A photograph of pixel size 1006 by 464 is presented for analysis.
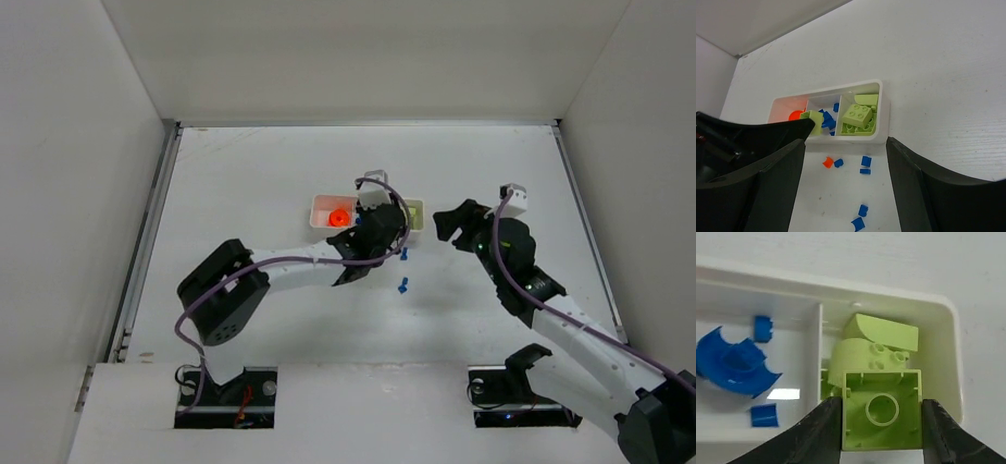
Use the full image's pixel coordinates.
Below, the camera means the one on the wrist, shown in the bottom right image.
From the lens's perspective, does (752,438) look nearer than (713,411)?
Yes

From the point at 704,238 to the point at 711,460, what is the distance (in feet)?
0.512

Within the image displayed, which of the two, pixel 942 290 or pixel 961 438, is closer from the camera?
pixel 961 438

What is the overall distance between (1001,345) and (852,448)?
0.239 metres

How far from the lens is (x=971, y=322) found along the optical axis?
0.330 meters

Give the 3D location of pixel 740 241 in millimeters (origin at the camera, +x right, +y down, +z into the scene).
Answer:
(-80, -79, 293)

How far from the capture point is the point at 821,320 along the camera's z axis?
0.796ft

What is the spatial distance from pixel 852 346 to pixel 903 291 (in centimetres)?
4.9

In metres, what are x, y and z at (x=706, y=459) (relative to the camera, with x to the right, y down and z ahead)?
(-0.088, 0.069, 0.241)

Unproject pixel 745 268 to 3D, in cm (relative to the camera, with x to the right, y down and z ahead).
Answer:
(-5.8, -4.4, 22.0)

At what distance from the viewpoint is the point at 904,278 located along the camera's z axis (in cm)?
32.4

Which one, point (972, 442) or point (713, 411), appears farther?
point (713, 411)

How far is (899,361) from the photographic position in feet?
0.812

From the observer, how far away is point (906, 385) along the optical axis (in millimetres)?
150

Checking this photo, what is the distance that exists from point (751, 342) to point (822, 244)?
115mm

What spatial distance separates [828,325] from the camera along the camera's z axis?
0.271m

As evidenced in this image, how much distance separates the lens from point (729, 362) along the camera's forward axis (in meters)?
0.230

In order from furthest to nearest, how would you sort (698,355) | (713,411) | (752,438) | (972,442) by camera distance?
(713,411), (698,355), (752,438), (972,442)

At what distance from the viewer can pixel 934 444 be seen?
10.2cm

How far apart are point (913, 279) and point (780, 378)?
146 mm

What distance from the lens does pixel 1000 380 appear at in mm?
320

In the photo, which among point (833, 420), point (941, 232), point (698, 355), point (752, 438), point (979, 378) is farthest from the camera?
point (941, 232)

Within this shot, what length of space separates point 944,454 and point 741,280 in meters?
0.175
